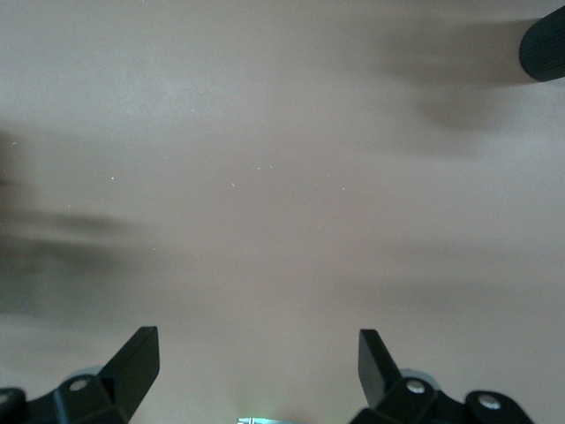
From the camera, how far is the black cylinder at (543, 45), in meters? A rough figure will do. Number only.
0.47
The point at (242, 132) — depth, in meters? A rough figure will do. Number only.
0.59
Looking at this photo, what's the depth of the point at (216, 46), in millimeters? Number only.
563
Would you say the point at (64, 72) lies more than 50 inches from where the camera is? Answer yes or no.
no
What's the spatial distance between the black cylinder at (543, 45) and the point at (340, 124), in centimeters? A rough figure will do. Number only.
30
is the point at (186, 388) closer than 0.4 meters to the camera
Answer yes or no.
no
